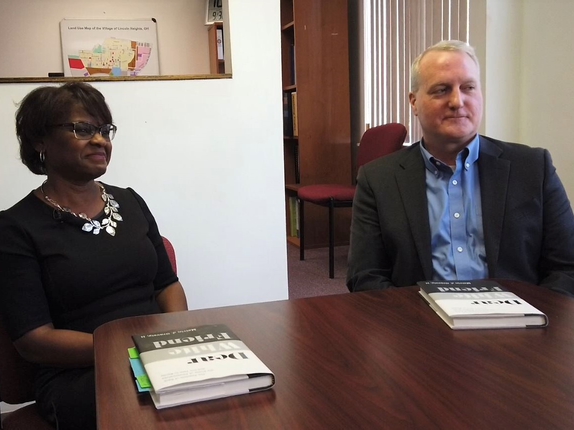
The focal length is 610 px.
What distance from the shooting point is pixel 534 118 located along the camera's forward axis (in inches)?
128

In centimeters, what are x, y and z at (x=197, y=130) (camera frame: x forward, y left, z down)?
(253, 37, -35)

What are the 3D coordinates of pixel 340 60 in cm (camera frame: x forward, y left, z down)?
(518, -46, -133)

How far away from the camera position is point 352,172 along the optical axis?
5353 millimetres

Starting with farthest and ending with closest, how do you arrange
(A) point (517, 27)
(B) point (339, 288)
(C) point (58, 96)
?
(B) point (339, 288)
(A) point (517, 27)
(C) point (58, 96)

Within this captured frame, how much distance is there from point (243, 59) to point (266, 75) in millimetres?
120

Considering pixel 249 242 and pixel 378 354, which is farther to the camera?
pixel 249 242

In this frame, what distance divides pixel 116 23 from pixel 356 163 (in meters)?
2.42

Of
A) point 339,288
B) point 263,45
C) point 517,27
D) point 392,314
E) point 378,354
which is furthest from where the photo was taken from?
point 339,288

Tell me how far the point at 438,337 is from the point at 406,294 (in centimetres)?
29

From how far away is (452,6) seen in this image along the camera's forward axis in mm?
3867

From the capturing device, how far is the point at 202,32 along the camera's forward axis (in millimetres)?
5555

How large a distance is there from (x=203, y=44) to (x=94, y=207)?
4174 mm

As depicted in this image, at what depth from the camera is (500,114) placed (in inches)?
133

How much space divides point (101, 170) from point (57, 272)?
1.00 ft

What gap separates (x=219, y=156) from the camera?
8.43ft

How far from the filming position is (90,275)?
1579mm

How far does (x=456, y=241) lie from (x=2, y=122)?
1.72 metres

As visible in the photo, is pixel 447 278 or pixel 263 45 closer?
pixel 447 278

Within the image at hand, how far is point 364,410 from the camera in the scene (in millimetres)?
827

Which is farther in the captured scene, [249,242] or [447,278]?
[249,242]

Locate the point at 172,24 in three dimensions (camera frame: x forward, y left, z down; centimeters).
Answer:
(548, 103, -172)

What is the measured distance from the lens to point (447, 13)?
394 cm
